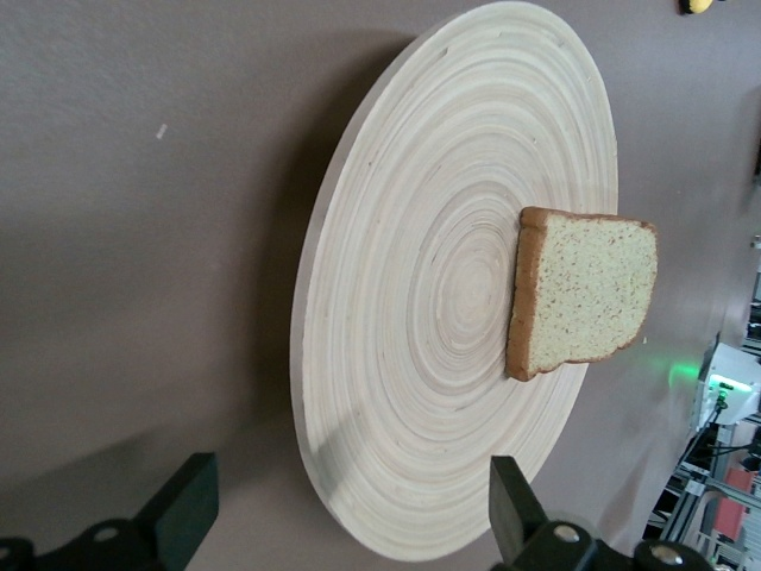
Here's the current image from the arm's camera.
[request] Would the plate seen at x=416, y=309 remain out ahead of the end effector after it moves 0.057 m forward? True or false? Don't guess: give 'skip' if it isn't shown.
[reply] True.
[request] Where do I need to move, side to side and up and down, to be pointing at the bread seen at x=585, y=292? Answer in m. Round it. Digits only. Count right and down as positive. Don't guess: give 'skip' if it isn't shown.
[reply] (+0.15, -0.05)
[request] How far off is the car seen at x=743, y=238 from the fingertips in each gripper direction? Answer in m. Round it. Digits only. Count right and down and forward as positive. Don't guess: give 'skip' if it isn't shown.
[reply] skip
